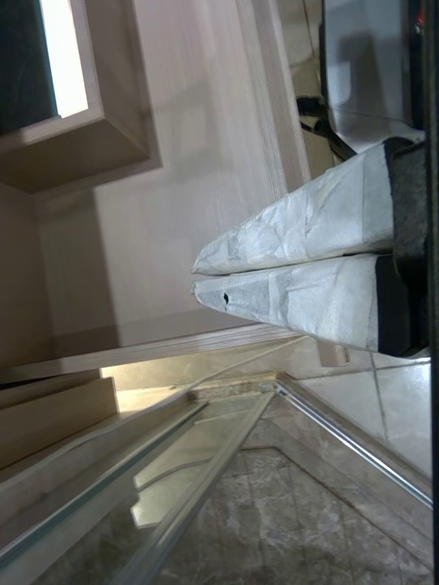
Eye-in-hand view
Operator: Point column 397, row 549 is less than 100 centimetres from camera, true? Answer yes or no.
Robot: yes
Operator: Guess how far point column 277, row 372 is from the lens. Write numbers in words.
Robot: seventy-one centimetres
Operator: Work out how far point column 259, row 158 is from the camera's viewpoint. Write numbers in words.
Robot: fifty centimetres
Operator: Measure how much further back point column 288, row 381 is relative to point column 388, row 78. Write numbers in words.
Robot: twenty-two centimetres
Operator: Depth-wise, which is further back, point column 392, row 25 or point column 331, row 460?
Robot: point column 331, row 460
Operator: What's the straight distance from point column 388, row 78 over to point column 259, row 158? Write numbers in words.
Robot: seventeen centimetres
